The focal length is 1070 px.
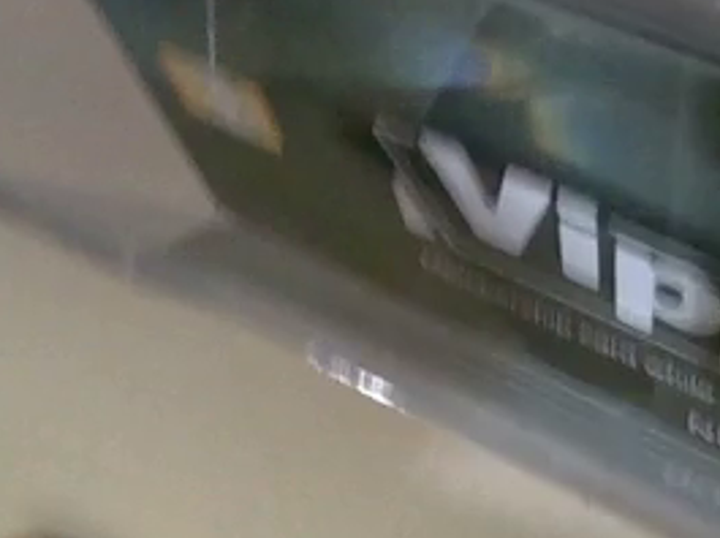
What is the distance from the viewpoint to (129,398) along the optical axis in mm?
146

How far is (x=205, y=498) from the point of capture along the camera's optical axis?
0.470 ft

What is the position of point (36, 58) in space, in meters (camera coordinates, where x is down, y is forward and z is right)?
(-0.026, 0.141, -0.039)

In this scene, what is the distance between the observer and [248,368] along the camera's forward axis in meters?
0.134

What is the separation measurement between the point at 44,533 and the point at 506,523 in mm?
75

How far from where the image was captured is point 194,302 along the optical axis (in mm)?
136

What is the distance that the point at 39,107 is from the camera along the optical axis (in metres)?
0.143

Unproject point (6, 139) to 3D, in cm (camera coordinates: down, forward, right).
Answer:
(-1.7, 14.8, -4.5)

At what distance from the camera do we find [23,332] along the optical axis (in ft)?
0.506

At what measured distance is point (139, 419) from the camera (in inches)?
5.76

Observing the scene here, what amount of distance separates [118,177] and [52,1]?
22 millimetres

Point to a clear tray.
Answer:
(74, 205)

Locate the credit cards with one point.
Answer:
[566, 262]

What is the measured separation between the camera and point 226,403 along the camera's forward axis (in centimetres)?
13.8
